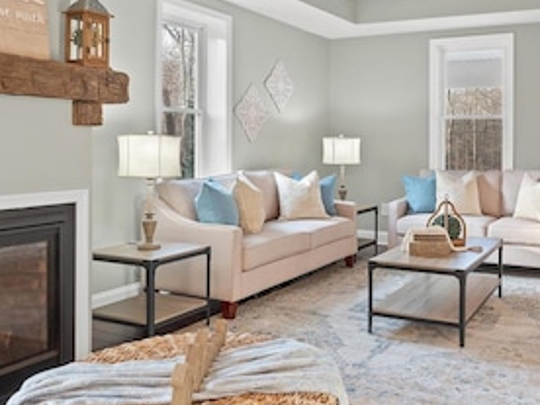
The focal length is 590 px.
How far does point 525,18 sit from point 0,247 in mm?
4995

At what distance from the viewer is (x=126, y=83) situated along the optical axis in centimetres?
317

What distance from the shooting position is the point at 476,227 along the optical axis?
5094 mm

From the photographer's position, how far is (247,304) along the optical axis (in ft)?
14.5

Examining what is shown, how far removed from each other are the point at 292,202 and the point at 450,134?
88.1 inches

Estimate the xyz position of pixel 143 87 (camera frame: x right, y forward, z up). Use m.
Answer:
(-0.92, 4.70, 0.88)

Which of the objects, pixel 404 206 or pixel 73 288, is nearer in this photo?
pixel 73 288

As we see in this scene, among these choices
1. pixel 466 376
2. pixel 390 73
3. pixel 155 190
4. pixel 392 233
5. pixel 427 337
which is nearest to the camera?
pixel 466 376

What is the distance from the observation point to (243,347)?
2099 mm

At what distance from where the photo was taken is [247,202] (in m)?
4.64

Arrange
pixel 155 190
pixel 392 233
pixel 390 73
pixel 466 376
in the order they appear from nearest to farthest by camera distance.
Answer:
1. pixel 466 376
2. pixel 155 190
3. pixel 392 233
4. pixel 390 73

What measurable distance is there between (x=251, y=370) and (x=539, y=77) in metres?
5.10

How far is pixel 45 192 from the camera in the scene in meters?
2.89

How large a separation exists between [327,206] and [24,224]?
318 centimetres

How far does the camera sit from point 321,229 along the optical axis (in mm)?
4988

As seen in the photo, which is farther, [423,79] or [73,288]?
[423,79]

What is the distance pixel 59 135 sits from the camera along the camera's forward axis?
295 centimetres

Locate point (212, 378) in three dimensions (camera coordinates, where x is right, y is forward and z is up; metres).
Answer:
(-0.16, 1.82, -0.52)

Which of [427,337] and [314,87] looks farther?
[314,87]

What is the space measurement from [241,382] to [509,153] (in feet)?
16.4

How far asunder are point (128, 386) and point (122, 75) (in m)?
1.81

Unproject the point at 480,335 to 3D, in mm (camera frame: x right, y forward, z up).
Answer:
(1270, 3436, -802)

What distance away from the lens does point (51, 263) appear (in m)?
2.93
